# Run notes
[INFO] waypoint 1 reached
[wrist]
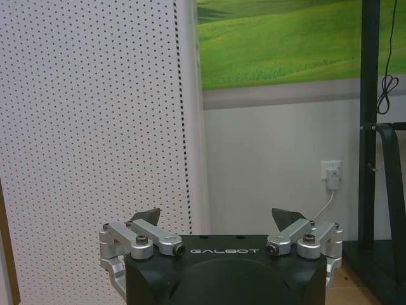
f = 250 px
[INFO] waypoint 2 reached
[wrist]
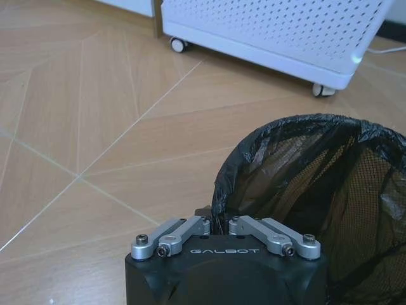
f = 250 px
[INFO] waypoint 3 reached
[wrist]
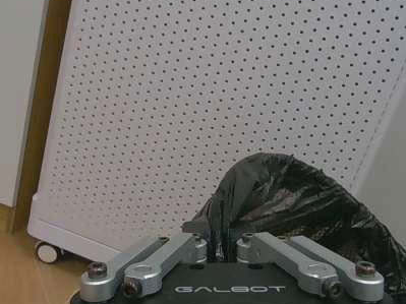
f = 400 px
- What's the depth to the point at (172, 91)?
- about 66.2 cm
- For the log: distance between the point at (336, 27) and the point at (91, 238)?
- about 57.0 cm
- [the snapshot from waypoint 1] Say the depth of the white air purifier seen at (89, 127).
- about 63.9 cm
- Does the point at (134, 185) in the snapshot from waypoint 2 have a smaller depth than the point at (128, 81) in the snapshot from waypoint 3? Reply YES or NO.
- YES
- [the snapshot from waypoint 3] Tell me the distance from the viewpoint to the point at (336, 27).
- about 58.7 cm
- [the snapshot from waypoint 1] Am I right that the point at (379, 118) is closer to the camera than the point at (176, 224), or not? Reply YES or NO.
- NO
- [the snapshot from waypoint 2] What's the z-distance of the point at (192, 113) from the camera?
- about 65.5 cm
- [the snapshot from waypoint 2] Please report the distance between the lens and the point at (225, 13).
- about 64.9 cm
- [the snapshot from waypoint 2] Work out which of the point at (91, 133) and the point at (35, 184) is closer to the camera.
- the point at (35, 184)
